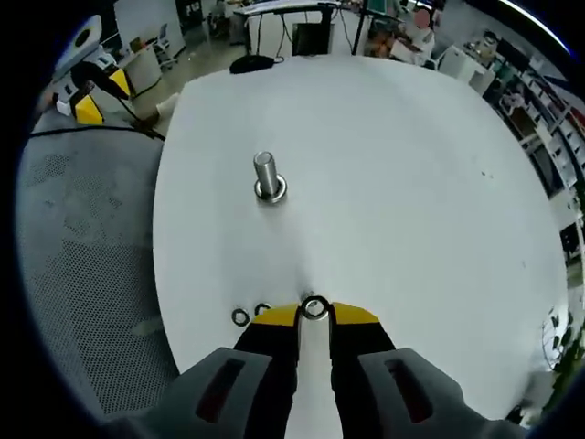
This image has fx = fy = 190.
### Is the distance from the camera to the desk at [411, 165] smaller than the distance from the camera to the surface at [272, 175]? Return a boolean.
False

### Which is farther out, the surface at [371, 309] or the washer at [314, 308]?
surface at [371, 309]

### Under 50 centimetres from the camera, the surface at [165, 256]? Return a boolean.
True

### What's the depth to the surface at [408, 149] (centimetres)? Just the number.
27.0

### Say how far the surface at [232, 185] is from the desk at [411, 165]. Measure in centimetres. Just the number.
25.9

